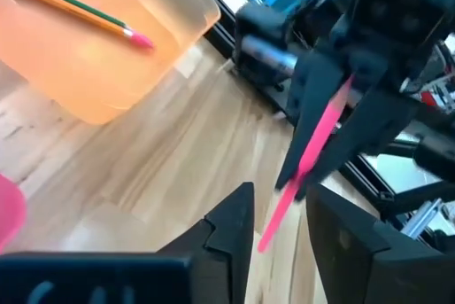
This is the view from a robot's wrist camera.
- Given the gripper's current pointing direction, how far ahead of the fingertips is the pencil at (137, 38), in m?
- 0.226 metres from the fingertips.
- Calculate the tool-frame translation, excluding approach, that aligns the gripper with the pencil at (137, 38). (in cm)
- It's 13.9 centimetres left and 6.1 centimetres up in the gripper's frame.
